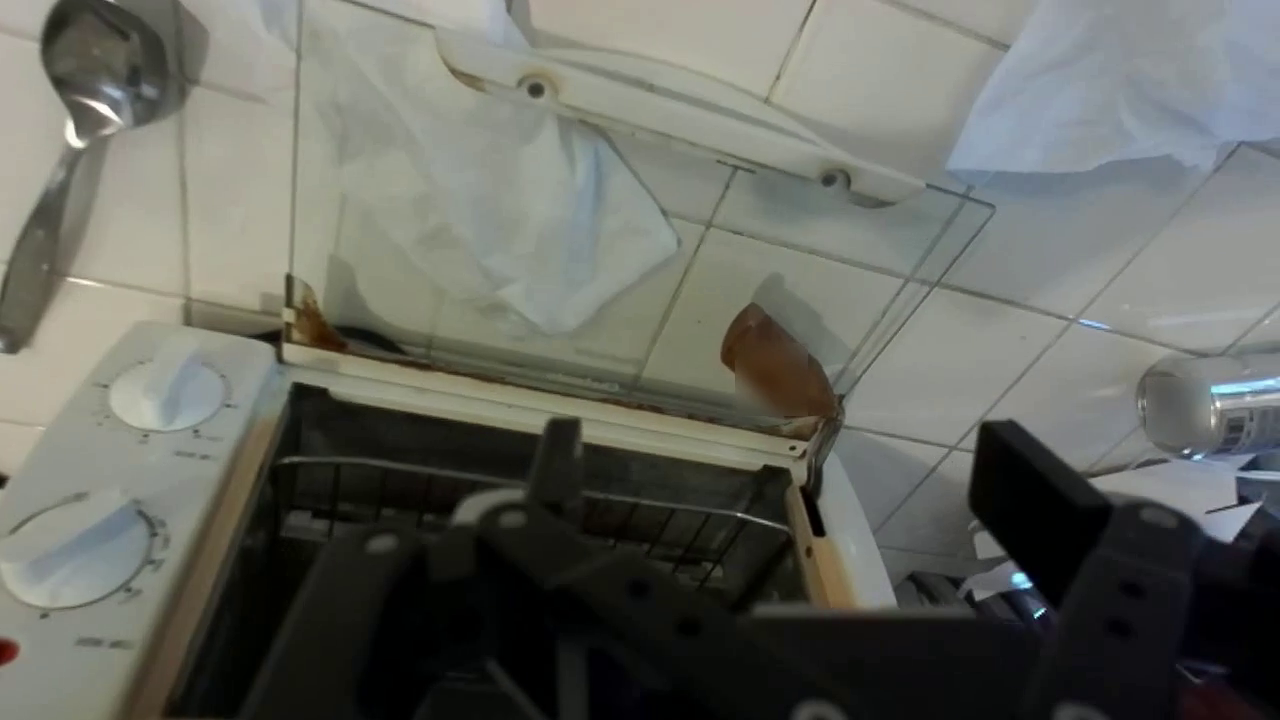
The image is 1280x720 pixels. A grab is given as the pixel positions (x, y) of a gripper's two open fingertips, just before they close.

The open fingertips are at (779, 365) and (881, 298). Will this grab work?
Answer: No

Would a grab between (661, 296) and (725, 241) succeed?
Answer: No

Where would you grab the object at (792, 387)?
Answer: [[709, 384], [834, 300]]

